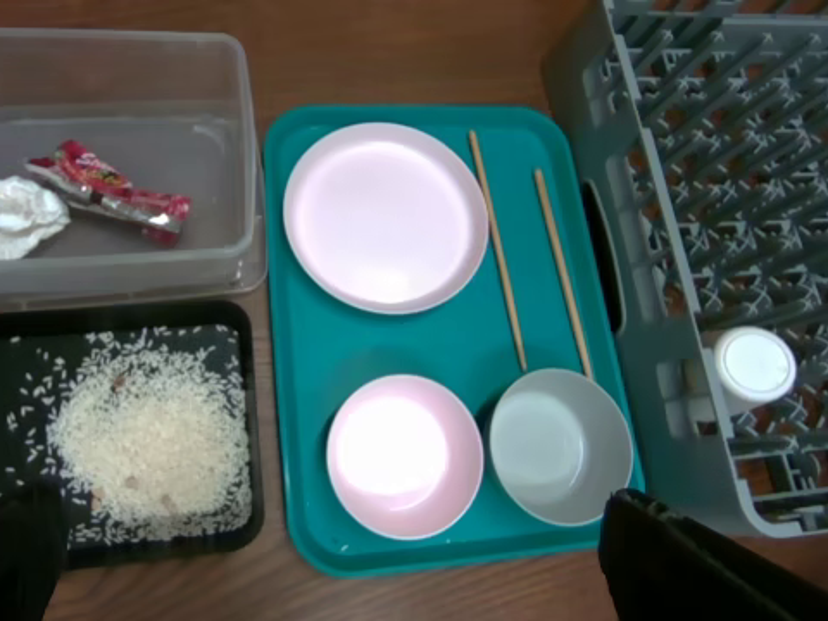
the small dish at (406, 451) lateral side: Right.
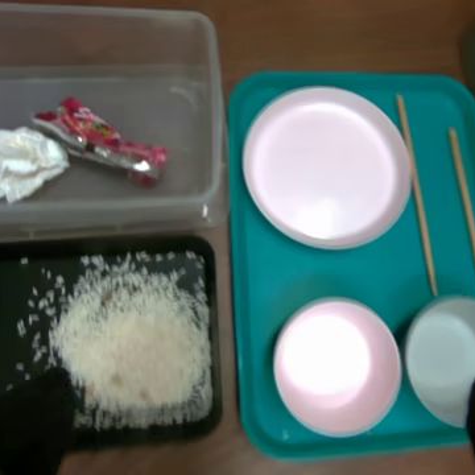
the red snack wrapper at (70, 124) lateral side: Left.
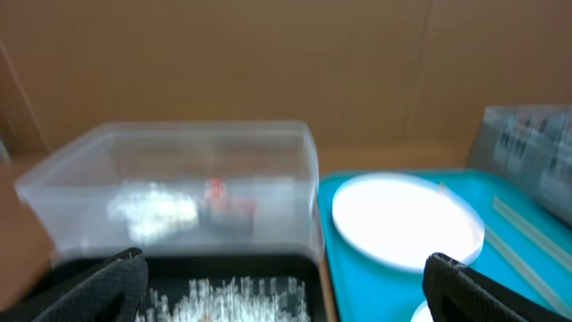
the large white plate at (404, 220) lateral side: Right.
